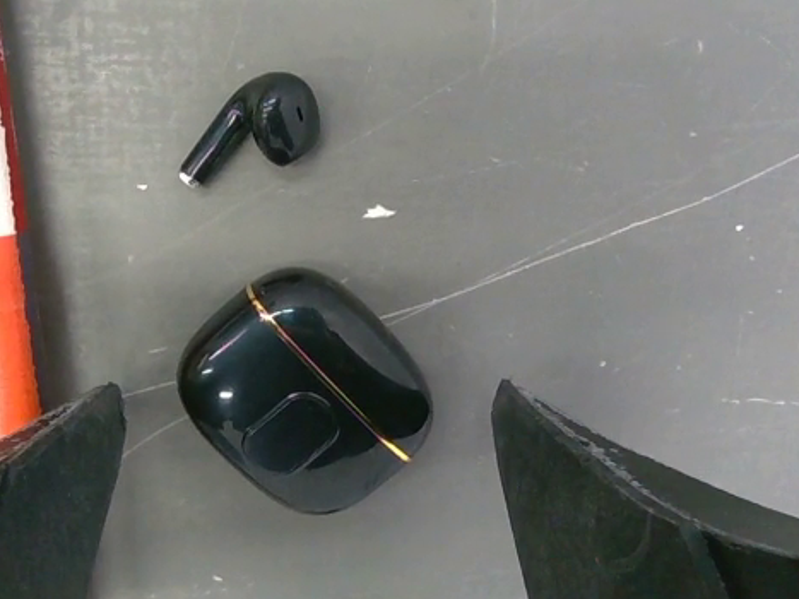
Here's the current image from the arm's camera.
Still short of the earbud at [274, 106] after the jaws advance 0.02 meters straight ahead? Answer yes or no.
yes

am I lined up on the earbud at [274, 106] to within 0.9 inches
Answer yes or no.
no

